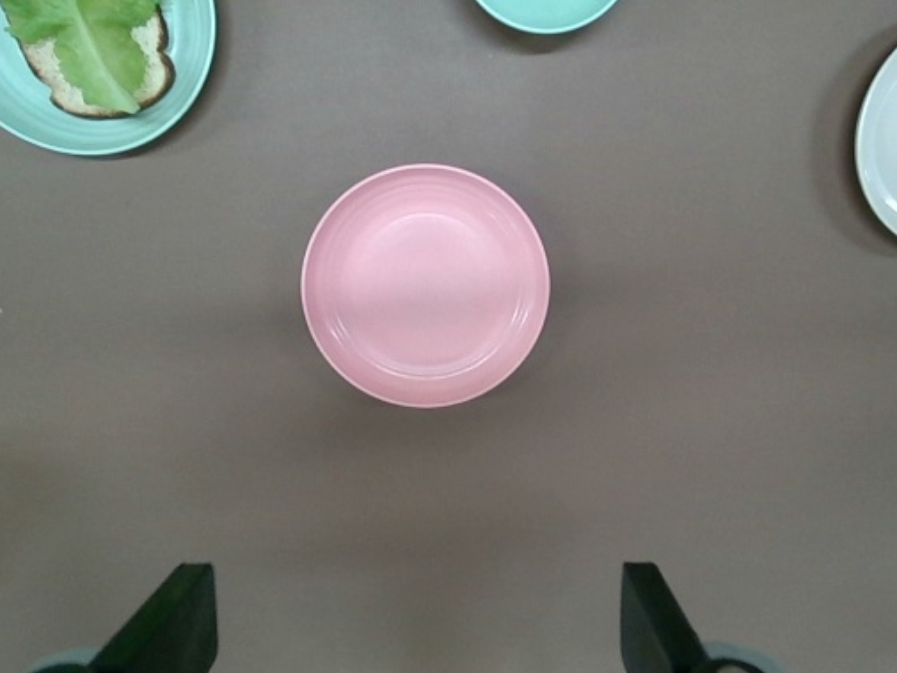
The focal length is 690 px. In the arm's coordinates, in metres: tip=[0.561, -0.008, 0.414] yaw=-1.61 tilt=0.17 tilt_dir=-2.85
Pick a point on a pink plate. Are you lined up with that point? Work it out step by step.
Pink plate: pixel (425, 279)
Spot straight below the gripper: (421, 268)
Gap right in the picture: about 0.002 m
Gap up in the picture: about -0.010 m
Picture right, in the arm's axes = (cos(yaw), sin(yaw)) = (cos(-1.61), sin(-1.61)) = (-0.039, -0.999)
Picture up, in the arm's axes = (-sin(yaw), cos(yaw)) = (0.999, -0.039)
Move = gap right * picture right + gap up * picture up = 0.002 * (-0.039, -0.999) + (-0.010) * (0.999, -0.039) = (-0.010, -0.002) m
Target = tip + move = (0.561, -0.008) + (-0.010, -0.002) = (0.551, -0.010) m
Distance to move = sqrt((-0.010)^2 + (-0.002)^2) = 0.010 m
Lined up (within 0.02 m)? 0.010 < 0.02, so yes
